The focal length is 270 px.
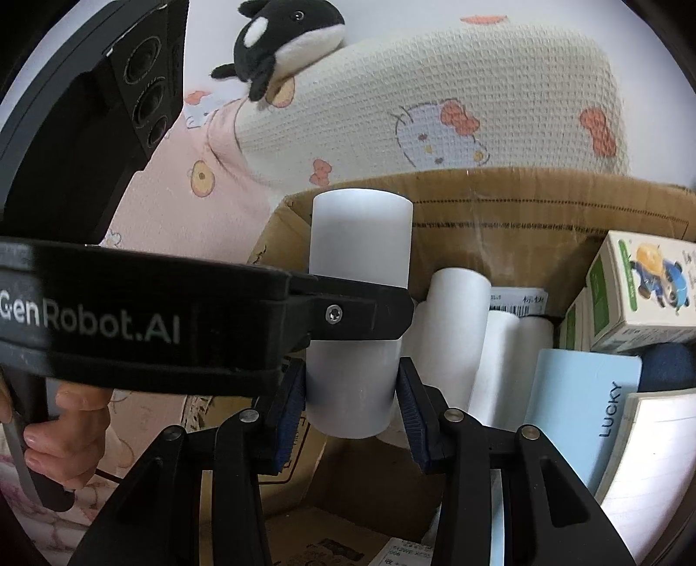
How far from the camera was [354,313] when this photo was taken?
0.07 metres

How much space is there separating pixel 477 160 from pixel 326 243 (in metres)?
0.28

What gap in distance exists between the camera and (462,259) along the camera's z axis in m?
0.16

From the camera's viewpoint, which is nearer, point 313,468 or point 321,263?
point 321,263

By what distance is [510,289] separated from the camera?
15.9 centimetres

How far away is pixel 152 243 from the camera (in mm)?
390

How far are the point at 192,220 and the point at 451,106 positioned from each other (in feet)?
1.56

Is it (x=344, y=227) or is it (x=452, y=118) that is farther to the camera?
(x=452, y=118)

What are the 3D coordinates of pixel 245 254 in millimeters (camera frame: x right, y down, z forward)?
(-207, -77, 496)

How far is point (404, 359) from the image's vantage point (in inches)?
4.46

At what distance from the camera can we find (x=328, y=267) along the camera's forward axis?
8.8cm

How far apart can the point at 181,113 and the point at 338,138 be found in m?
0.36

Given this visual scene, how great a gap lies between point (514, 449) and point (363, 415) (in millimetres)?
59

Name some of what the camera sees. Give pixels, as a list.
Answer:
- plush orca [283,39]
- pale blue book [578,409]

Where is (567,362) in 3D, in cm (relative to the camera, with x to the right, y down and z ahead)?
(9.7, 3.1, 8.6)

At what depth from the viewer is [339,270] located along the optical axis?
8.6cm

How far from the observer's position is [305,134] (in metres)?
0.32

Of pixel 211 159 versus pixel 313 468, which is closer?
pixel 313 468
